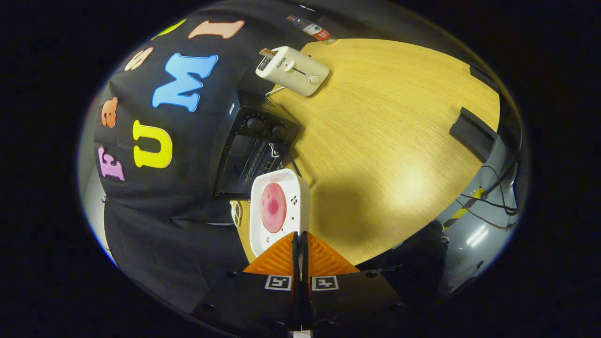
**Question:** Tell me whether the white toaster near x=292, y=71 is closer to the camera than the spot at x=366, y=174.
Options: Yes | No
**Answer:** No

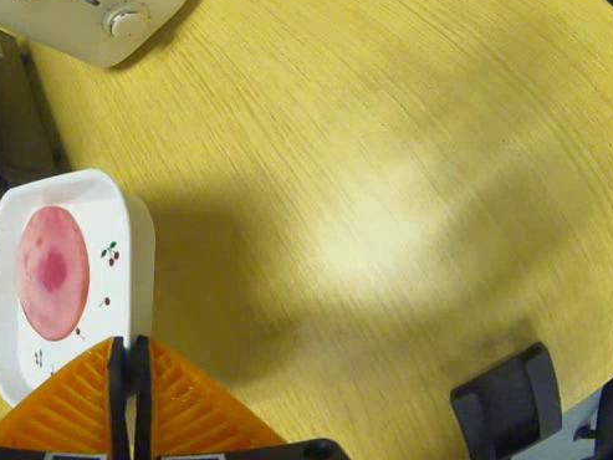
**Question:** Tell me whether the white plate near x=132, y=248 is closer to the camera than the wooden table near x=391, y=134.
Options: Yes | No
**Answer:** Yes

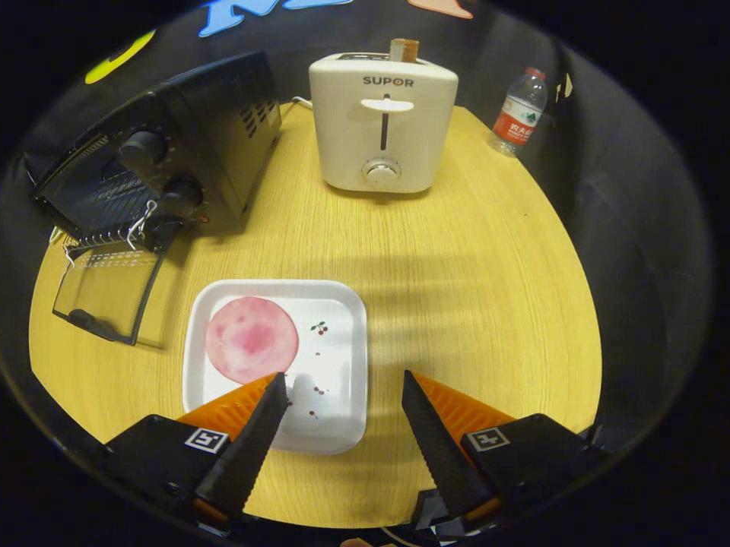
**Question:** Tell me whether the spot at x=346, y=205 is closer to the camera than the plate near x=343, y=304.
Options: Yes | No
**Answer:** No

